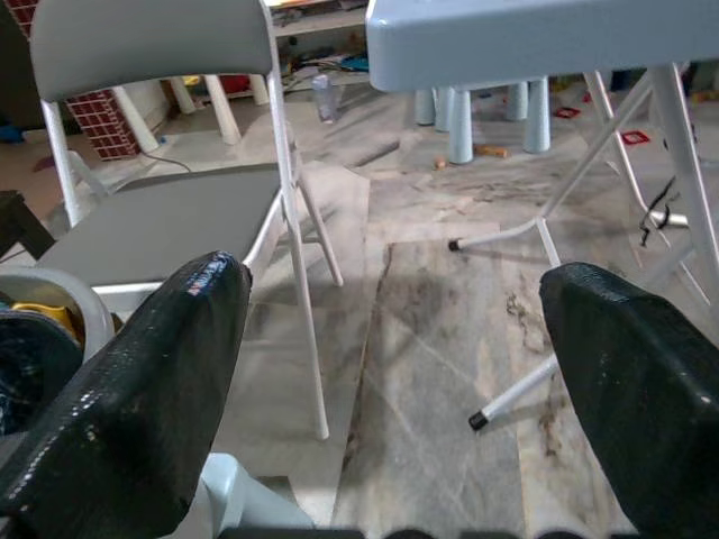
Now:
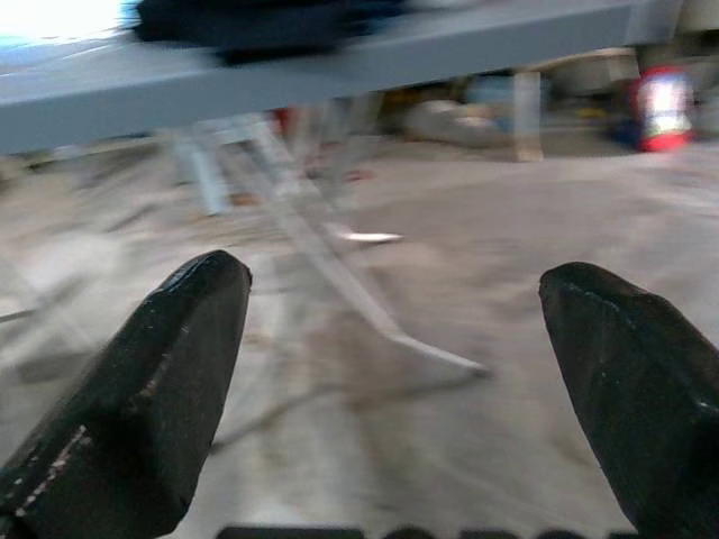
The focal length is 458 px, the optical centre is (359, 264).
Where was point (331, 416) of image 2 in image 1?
hidden
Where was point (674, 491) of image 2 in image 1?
on the gripper
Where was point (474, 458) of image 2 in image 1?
out of view
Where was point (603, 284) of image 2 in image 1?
on the gripper
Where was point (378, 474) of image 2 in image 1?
hidden
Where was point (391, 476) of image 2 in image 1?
hidden
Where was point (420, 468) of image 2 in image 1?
out of view
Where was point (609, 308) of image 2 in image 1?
on the gripper
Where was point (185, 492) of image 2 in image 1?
on the gripper
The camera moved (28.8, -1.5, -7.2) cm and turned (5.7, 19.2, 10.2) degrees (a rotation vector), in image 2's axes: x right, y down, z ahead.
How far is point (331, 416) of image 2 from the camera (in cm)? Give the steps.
Match in image 1: hidden, so can't triangulate
Estimated depth ≈ 94.5 cm
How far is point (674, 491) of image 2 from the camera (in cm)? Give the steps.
Match in image 1: it moves with the camera, so can't triangulate
Estimated depth ≈ 6.3 cm
